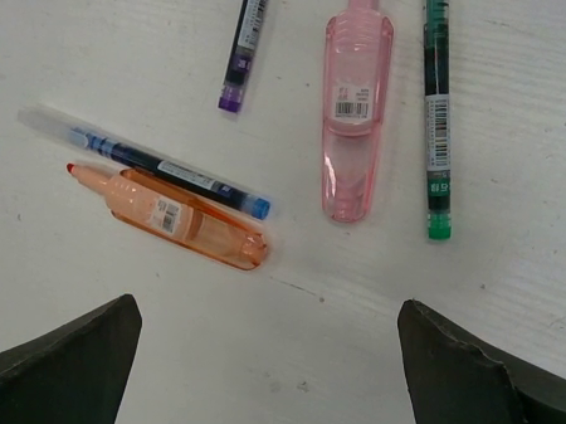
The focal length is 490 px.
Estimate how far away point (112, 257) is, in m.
0.270
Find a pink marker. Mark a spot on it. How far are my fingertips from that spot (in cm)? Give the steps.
Where the fingertips would meet: pixel (267, 311), depth ≈ 14.9 cm
Pink marker: pixel (359, 34), depth ≈ 19.4 cm
Ahead = object depth - fingertip depth = 19.4 - 14.9 = 4.5 cm
Right of the fingertips ≈ 3.4 cm
Down from the fingertips ≈ -10.4 cm
Straight-line distance = sqrt(ahead^2 + right^2 + down^2) = sqrt(4.5^2 + 3.4^2 + (-10.4)^2) = 11.8 cm
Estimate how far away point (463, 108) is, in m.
0.199
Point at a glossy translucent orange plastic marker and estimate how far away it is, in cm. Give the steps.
Pixel: (141, 199)
Opposite edges: (156, 234), (177, 187)
Span in pixels = sqrt((177 - 156)^2 + (234 - 187)^2) = 51 px
Real span ≈ 2.5 cm
Distance from the camera = focal length * real span / span in pixels = 490 * 2.5 / 51 = 24.0 cm
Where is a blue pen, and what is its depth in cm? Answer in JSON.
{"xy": [54, 123], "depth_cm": 26.3}
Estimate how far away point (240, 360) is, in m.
0.258
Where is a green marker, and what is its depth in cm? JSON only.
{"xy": [437, 44], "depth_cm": 19.0}
